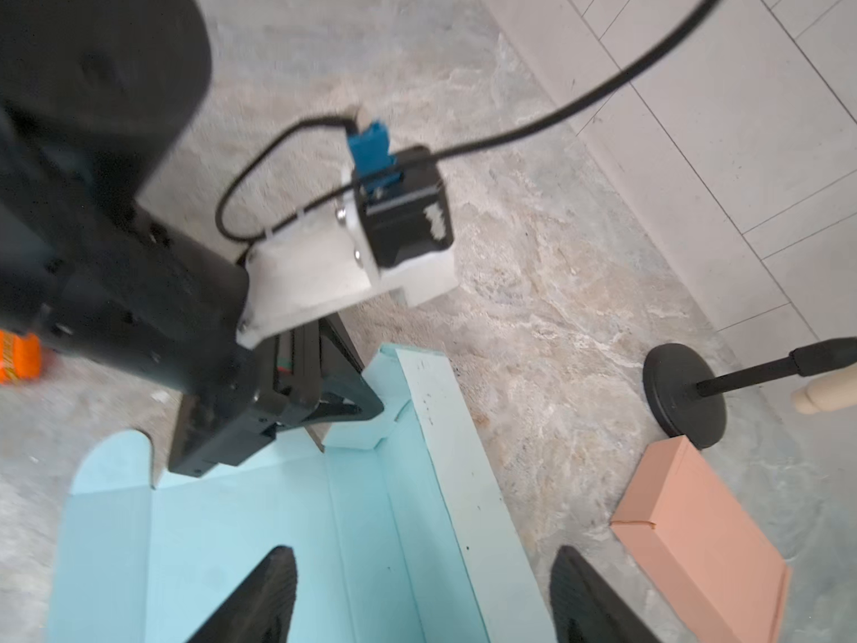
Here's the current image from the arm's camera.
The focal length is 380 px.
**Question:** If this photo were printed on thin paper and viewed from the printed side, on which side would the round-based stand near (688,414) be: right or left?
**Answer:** right

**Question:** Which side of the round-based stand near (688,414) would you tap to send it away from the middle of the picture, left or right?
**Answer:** left

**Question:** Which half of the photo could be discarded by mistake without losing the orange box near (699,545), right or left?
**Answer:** left

